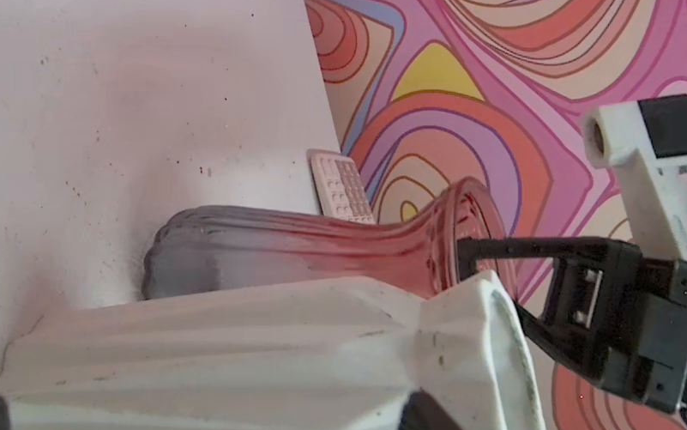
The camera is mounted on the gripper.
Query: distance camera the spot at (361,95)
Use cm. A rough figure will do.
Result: 83 centimetres
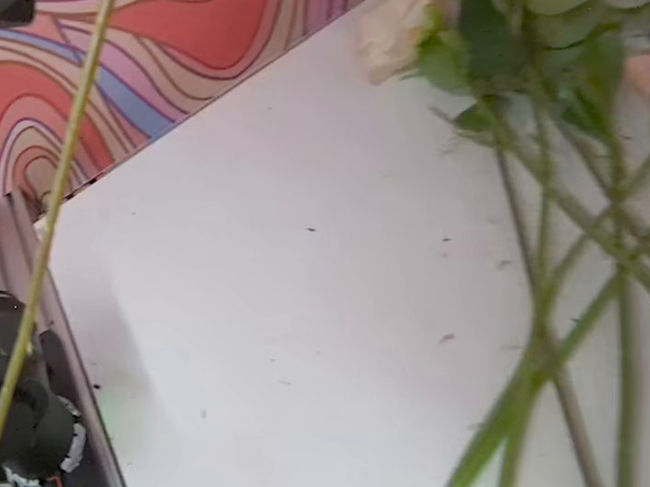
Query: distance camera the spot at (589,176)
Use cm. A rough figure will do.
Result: 53 centimetres
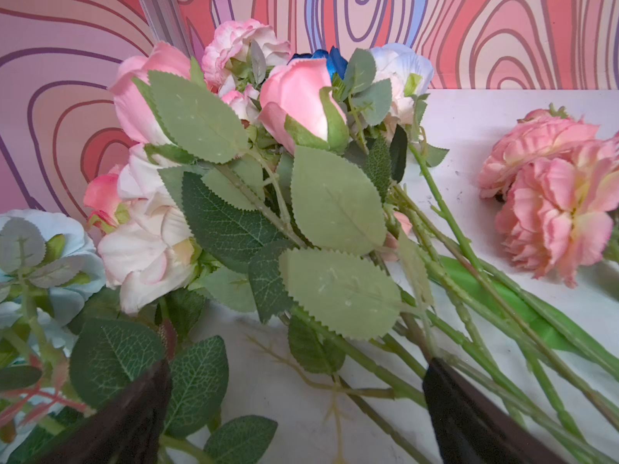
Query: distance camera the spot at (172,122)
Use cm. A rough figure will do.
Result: 13 centimetres
